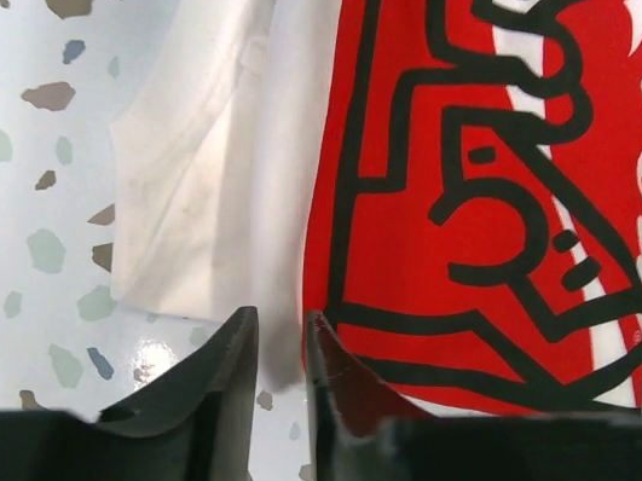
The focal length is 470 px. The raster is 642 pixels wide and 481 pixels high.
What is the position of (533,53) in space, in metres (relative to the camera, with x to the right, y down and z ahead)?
(0.081, -0.071, 0.180)

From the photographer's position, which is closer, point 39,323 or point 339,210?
point 339,210

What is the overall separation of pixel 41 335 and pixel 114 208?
6.3cm

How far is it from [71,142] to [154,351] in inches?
3.84

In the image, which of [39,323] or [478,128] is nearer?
[478,128]

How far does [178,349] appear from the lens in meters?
0.21

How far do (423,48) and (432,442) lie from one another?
0.553ft

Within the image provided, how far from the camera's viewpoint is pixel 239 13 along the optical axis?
205 millimetres

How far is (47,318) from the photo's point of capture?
0.20m

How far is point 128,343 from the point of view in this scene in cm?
20.6

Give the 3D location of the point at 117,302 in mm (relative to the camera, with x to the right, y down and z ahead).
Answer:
(-89, 27, 204)

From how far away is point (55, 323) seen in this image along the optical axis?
0.655 ft

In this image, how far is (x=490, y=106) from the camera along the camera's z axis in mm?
176

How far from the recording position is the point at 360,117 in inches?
6.84

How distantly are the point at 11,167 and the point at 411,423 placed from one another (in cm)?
21.1

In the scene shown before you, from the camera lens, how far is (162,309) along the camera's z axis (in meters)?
0.21

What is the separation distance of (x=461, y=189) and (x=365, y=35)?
0.07 meters

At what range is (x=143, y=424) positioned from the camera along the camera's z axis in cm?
6.4

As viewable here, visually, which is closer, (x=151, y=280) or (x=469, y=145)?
(x=469, y=145)

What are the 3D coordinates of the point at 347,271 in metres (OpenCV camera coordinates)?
(0.009, 0.011, 0.168)

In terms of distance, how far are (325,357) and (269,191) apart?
0.08 meters
